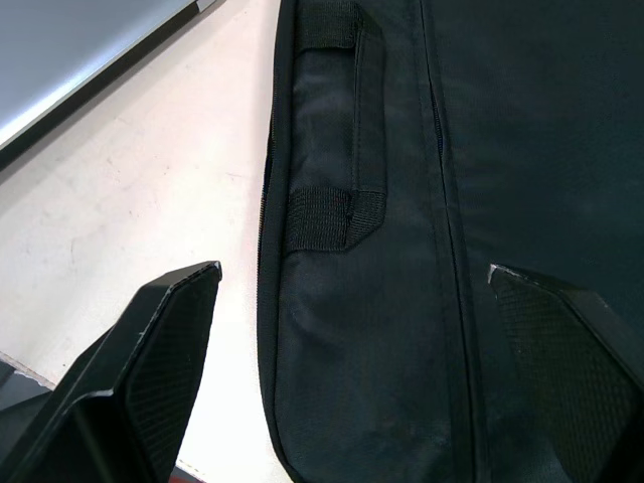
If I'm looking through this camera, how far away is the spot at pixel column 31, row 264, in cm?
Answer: 20.5 cm
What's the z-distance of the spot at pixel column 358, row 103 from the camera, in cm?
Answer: 22.0 cm
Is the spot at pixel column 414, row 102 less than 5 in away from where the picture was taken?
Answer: no
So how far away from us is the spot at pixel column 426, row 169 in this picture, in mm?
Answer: 207 mm
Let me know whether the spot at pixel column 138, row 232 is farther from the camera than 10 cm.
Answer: yes
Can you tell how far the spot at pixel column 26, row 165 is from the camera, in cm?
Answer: 23.4 cm
